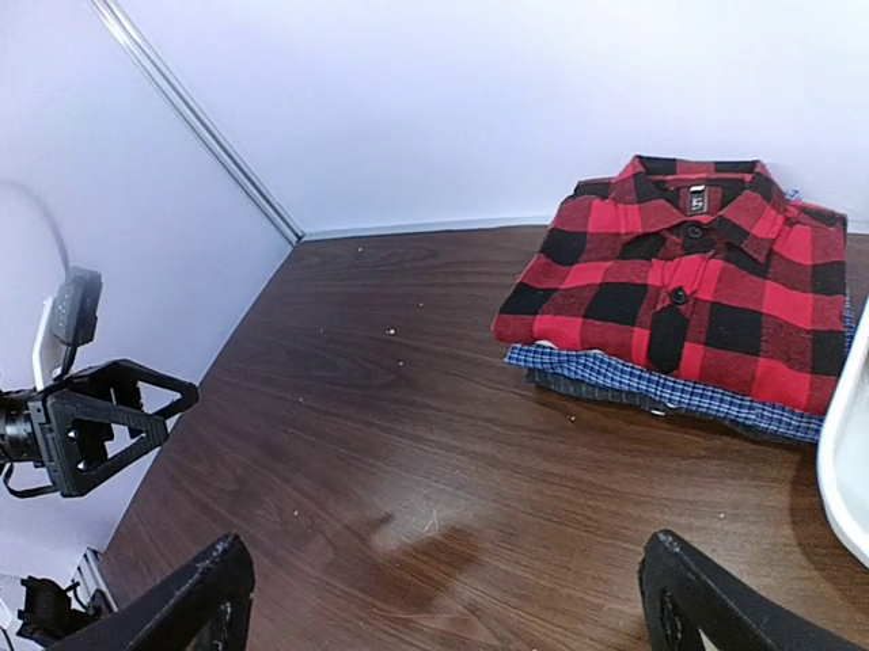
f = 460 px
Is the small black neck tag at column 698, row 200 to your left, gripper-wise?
Nope.
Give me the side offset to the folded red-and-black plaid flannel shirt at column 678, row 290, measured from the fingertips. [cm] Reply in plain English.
15.7 centimeters to the right to line up with the folded red-and-black plaid flannel shirt at column 678, row 290.
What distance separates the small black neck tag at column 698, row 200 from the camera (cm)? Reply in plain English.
The camera is 34.2 centimeters from the small black neck tag at column 698, row 200.
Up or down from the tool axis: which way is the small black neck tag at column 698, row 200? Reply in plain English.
In the gripper frame, the vertical direction toward the small black neck tag at column 698, row 200 is up.
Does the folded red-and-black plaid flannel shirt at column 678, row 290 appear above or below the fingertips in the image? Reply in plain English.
In the image, the folded red-and-black plaid flannel shirt at column 678, row 290 is above the fingertips.
